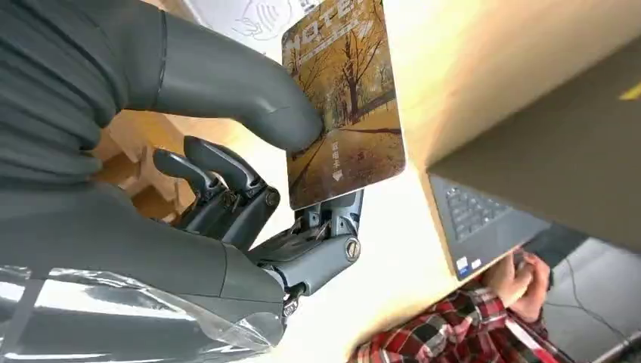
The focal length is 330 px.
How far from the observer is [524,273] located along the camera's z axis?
64.0cm

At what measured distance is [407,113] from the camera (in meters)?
0.338

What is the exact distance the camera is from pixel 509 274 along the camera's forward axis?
62.5cm

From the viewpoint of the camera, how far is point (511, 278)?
62.7cm
